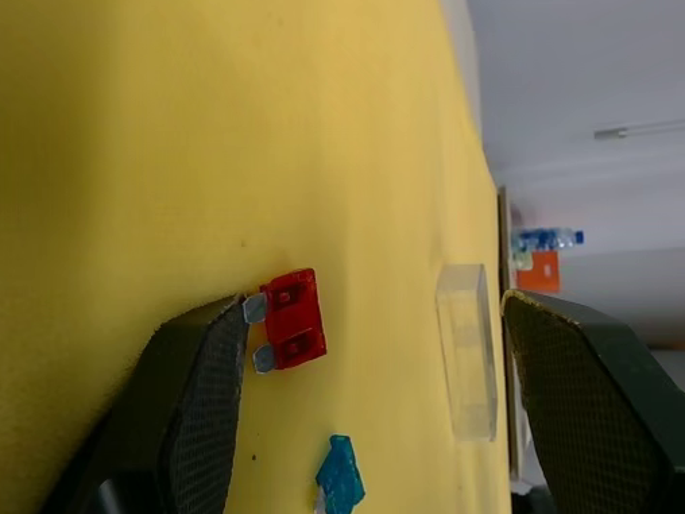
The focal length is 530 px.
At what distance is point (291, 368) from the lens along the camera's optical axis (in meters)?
0.120

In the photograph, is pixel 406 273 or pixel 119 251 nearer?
pixel 119 251

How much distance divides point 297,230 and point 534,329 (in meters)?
0.065

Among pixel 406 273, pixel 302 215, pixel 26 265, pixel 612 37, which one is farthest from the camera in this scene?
pixel 612 37

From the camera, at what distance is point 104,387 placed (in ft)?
0.230

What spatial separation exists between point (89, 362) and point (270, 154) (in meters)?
0.067

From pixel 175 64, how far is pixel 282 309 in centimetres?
5.2

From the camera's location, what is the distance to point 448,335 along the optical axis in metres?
0.303

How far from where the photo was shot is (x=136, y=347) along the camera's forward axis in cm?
7.5

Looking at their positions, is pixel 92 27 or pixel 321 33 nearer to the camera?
pixel 92 27

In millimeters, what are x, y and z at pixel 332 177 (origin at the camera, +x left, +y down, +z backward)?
(3, -23, -157)

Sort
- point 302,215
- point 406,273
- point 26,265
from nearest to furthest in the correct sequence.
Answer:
point 26,265, point 302,215, point 406,273

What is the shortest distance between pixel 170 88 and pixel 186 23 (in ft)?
0.047

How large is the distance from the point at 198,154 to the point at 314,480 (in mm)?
83

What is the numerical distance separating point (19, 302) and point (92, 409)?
0.017 meters

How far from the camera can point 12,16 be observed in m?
0.066

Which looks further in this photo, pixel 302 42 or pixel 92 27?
pixel 302 42

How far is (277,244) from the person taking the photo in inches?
4.80

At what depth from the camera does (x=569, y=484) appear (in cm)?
7.5

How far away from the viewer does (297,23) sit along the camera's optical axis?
0.464ft

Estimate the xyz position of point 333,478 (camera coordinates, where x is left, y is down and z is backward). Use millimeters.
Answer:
(2, 57, -134)

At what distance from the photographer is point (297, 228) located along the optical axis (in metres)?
0.132

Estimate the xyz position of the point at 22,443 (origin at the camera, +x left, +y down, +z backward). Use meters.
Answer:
(0.039, 0.023, -0.062)
